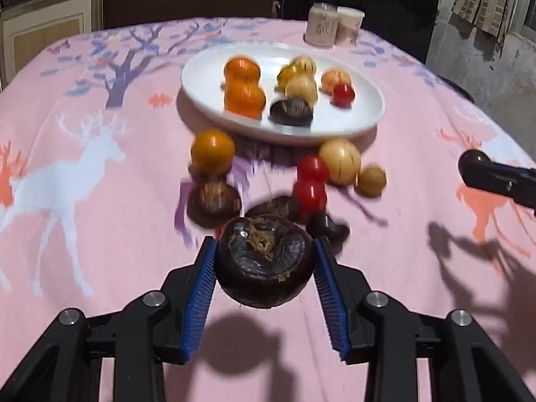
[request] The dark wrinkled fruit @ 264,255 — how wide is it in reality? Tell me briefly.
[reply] Maybe 3.7 cm.
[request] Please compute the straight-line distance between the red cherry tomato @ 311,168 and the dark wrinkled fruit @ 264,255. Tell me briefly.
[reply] 14.6 cm or so.
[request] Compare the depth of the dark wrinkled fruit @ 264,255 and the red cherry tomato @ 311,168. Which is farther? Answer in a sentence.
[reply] That would be the red cherry tomato.
